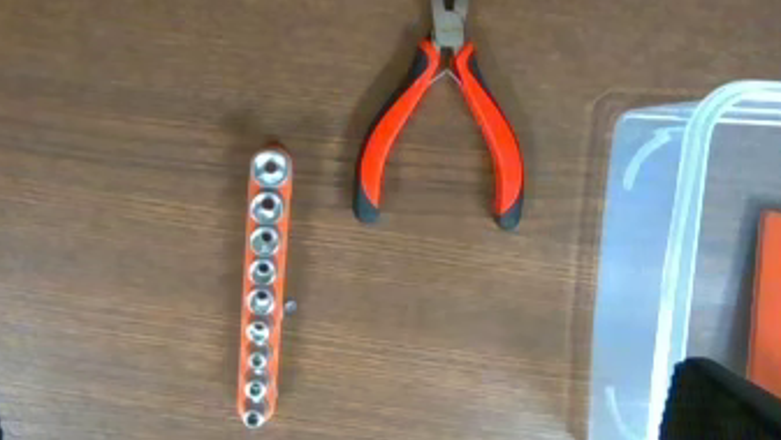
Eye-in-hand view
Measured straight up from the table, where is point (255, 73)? roughly 0.0 centimetres
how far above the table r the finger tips roughly 24.0 centimetres
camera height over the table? roughly 33.3 centimetres
